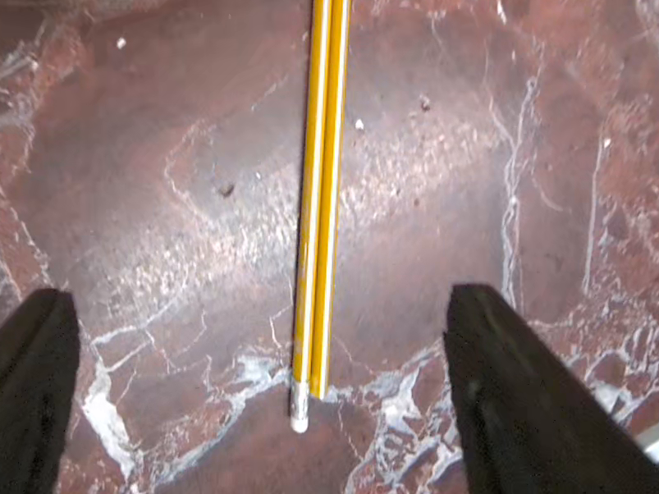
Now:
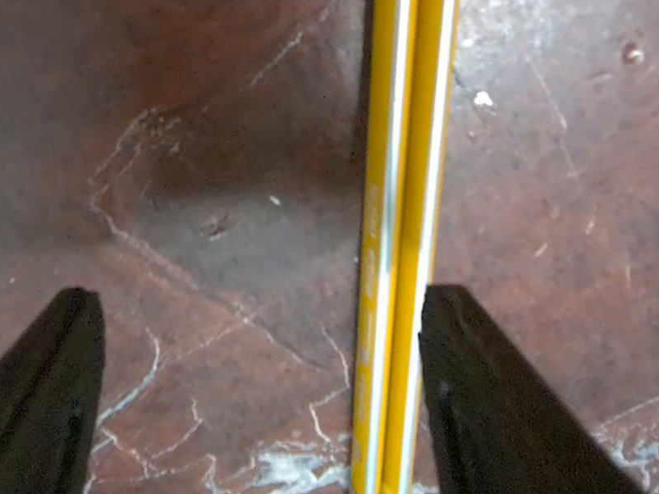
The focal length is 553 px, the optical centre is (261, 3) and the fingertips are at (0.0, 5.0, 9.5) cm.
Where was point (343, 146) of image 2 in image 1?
[293, 148]
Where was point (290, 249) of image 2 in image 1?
[264, 208]
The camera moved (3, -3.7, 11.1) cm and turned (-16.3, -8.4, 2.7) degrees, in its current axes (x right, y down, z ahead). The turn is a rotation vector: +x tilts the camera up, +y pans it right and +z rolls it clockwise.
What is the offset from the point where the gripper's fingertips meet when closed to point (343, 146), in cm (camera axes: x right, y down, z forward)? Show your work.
In image 1: (293, 148)
Lens distortion: small
Without the rotation = (293, 148) rotated by (16.3, 8.4, -2.7) degrees = (377, -15)
Disparity in y = -15 - 146 = -161 px
Pixels from centre = -15 - 3 = -18 px
Depth = (focal length × move down - pixels from centre × move ahead) / disparity = (553 × (-3.7) - (-18) × 11.1) / (-161) = (-2046.1 - (-199.8)) / (-161) = -1846.3 / (-161) = 11.5 cm
Right of the camera ≈ 1.7 cm
Down from the camera ≈ 2.8 cm
Offset = (right, down, depth) - fingertips = (1.7, 2.8, 11.5) - (0.0, 5.0, 9.5) = (1.7, -2.2, 2.0) cm
Between the fingers? no
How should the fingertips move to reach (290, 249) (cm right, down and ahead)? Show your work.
In image 1: (264, 208)
Lens distortion: small
Without the rotation = (264, 208) rotated by (16.3, 8.4, -2.7) degrees = (349, 41)
Disparity in y = 41 - 249 = -208 px
Pixels from centre = 41 - 3 = 38 px
Depth = (focal length × move down - pixels from centre × move ahead) / disparity = (553 × (-3.7) - 38 × 11.1) / (-208) = (-2046.1 - 421.8) / (-208) = -2467.9 / (-208) = 11.9 cm
Right of the camera ≈ 0.6 cm
Down from the camera ≈ 5.0 cm
Offset = (right, down, depth) - fingertips = (0.6, 5.0, 11.9) - (0.0, 5.0, 9.5) = (0.6, 0.0, 2.4) cm
Between the fingers? no
